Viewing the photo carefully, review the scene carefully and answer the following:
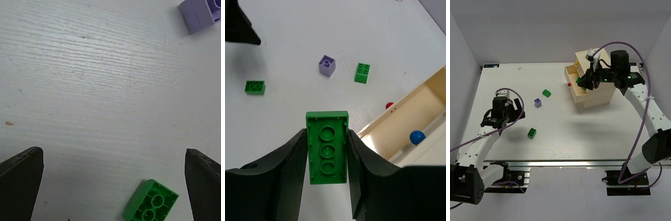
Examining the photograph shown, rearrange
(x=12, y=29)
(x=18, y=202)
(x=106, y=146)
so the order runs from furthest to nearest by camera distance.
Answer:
(x=106, y=146), (x=12, y=29), (x=18, y=202)

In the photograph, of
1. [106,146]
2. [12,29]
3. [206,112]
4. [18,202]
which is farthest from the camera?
[206,112]

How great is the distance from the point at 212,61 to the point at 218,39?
0.023 meters

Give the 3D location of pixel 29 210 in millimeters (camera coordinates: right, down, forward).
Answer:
(-39, 49, 130)

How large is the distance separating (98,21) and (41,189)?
16.2 cm

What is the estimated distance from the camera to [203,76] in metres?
0.277

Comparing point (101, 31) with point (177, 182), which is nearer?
point (101, 31)

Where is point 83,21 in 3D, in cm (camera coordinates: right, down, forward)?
(-2.4, -8.0, 24.9)

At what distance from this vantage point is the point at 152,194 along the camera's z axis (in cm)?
25.1

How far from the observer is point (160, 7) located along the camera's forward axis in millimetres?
265

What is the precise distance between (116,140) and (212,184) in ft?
0.538

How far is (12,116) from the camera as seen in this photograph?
9.36 inches

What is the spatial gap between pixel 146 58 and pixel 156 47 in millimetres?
15

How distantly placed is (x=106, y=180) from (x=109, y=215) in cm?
3.5

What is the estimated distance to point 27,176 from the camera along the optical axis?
0.127m

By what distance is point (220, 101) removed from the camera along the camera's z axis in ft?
0.927

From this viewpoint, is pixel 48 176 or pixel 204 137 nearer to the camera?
pixel 48 176

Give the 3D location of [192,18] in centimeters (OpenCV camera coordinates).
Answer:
(7.8, -8.7, 25.7)

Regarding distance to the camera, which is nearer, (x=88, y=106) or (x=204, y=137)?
(x=88, y=106)

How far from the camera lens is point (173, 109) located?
271mm

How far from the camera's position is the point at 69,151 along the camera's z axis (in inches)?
9.83

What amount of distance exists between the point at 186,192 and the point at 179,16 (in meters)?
0.180

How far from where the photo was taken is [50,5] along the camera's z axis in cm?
24.2
